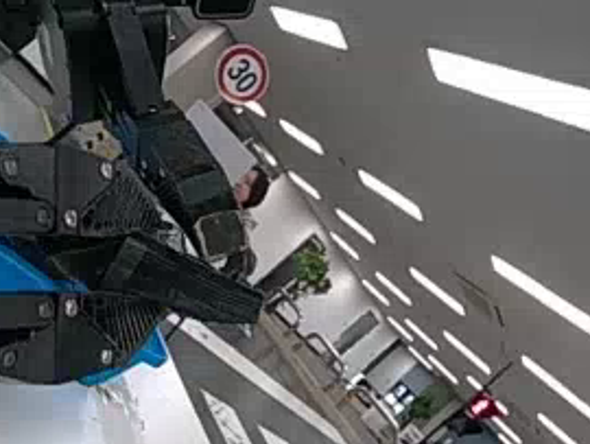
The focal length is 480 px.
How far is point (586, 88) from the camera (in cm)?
233.2
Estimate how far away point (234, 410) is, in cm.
362.7
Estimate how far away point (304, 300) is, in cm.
857.0
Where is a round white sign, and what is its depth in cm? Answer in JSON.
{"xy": [243, 73], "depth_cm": 375.4}
